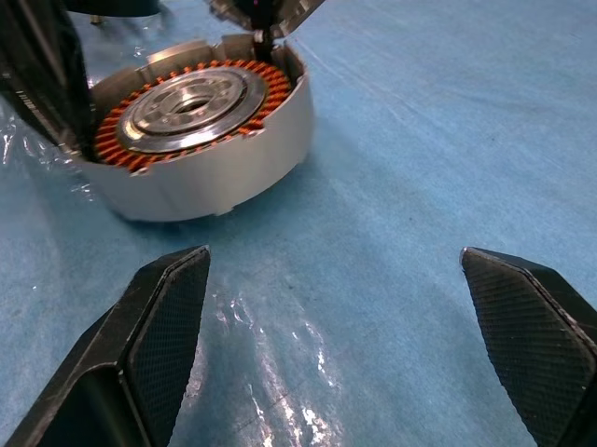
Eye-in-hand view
1. For my depth test, please say which of the spot at (30, 36) and the spot at (469, 115) is the farther object.
the spot at (469, 115)
2. For my depth test, please say which of the spot at (410, 22) and the spot at (16, 299) is the farther object.
the spot at (410, 22)
3. Depth reading at the spot at (491, 167)? Report lengths in cm.
roughly 16.5 cm
4. What distance is the spot at (123, 103) from the camera at? Report lengths in cm.
roughly 14.9 cm
5. Could you estimate how far the spot at (385, 222) is from the camera? Report lengths in cm.
roughly 14.4 cm
6. Judging from the image, how far is the spot at (385, 222) from the spot at (491, 167)? Report lengths in cm.
roughly 6.2 cm
